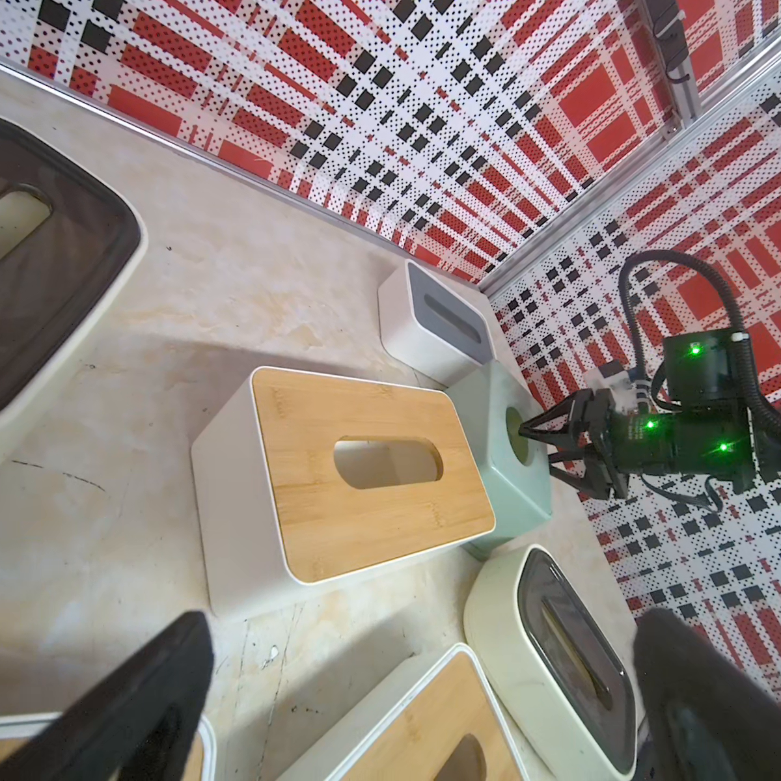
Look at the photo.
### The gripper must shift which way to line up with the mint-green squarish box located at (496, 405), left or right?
Right.

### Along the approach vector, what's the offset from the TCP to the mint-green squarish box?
About 0.366 m.

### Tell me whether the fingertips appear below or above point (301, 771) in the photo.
Above.

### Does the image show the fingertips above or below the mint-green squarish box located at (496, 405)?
Below.

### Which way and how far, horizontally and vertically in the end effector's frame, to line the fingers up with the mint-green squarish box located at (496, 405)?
Right by 0.083 m, then down by 0.150 m.

